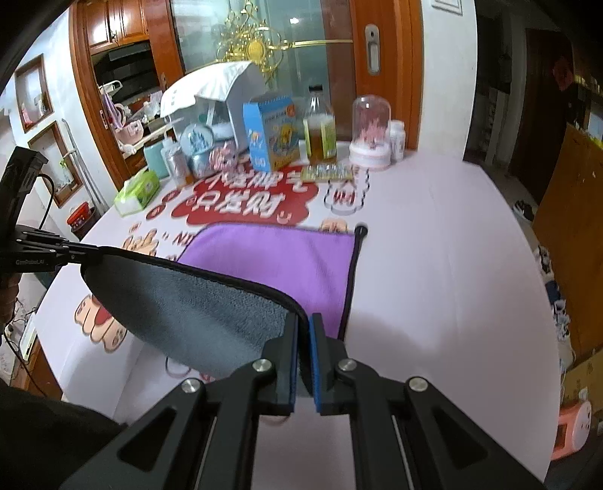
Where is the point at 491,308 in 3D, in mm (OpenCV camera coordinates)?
(269, 70, 241)

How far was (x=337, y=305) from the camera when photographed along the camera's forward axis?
10.87 inches

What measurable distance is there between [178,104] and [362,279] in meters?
0.68

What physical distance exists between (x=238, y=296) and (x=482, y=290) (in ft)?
1.08

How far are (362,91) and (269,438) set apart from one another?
30.51 inches

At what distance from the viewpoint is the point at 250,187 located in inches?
19.54

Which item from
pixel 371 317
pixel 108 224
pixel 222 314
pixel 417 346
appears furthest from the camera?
pixel 108 224

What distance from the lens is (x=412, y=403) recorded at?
0.183ft

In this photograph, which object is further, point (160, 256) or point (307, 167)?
point (307, 167)

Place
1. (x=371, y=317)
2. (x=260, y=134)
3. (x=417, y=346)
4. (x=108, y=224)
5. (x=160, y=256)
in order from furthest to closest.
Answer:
1. (x=108, y=224)
2. (x=260, y=134)
3. (x=160, y=256)
4. (x=371, y=317)
5. (x=417, y=346)

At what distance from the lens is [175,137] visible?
1.885 feet

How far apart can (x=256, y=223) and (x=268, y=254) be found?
88 millimetres

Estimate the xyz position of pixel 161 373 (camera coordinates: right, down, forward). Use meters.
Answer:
(-0.182, 0.148, 0.232)

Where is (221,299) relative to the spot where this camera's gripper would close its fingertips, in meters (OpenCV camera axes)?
(-0.052, -0.011, 0.009)

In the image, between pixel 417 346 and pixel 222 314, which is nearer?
pixel 222 314

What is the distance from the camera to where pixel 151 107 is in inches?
48.85

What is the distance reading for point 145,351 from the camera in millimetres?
252

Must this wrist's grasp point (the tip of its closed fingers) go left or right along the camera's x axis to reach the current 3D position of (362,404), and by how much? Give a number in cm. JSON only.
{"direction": "right", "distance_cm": 1.7}

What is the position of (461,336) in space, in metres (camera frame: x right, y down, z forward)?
(0.199, 0.096, 0.226)

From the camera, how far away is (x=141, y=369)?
23.4 centimetres

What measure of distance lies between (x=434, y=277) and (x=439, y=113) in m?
0.52

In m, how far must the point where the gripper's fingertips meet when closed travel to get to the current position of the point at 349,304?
0.16

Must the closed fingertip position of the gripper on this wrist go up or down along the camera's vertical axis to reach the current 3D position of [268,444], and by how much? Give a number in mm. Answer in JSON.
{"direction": "down", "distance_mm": 152}

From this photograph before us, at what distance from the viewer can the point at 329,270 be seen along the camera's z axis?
31.3 cm

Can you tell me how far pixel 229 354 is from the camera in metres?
0.15

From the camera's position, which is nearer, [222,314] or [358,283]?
[222,314]

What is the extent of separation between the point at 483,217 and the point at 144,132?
199.8 cm
